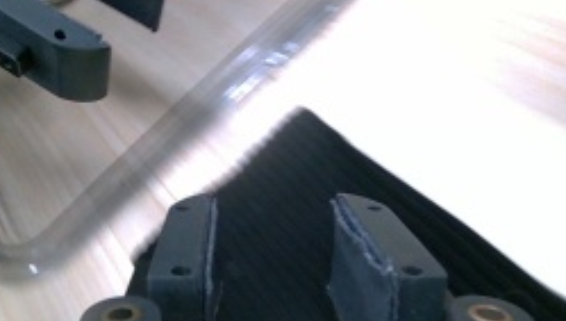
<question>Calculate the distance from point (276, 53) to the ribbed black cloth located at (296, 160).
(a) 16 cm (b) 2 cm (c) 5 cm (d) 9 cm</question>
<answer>c</answer>
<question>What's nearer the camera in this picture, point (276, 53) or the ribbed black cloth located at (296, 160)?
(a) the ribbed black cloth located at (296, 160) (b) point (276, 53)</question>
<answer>a</answer>
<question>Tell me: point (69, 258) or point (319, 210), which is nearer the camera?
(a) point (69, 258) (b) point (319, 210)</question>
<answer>b</answer>
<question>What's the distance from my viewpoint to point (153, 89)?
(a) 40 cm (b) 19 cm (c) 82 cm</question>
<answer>b</answer>
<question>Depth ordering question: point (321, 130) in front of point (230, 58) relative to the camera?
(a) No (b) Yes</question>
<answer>b</answer>
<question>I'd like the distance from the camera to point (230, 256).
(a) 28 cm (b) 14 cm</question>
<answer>b</answer>
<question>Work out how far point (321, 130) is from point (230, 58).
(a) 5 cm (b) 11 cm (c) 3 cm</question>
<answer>a</answer>
